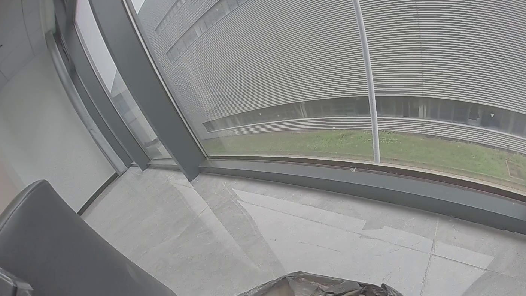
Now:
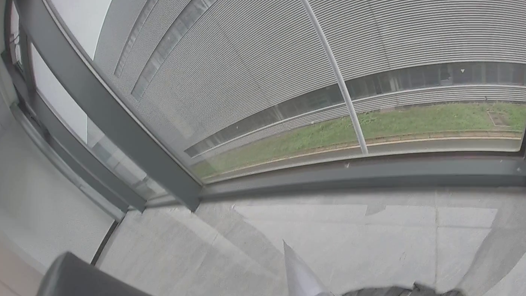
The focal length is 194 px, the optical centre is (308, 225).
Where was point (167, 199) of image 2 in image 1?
[170, 164]
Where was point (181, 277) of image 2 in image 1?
[158, 242]
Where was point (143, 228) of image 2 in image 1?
[139, 185]
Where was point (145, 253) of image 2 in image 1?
[133, 210]
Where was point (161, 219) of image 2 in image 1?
[159, 180]
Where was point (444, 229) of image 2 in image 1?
[438, 260]
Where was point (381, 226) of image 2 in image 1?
[372, 240]
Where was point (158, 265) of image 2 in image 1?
[141, 224]
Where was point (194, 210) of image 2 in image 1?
[191, 179]
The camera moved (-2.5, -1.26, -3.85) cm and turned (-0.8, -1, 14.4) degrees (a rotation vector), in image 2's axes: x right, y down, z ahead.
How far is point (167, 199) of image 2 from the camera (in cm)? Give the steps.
In image 1: (170, 164)
Lens distortion: too large to triangulate
Depth by eye ≈ 134.2 cm
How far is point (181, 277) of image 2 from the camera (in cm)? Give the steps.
In image 1: (158, 242)
Lens distortion: too large to triangulate
Depth by eye ≈ 73.5 cm
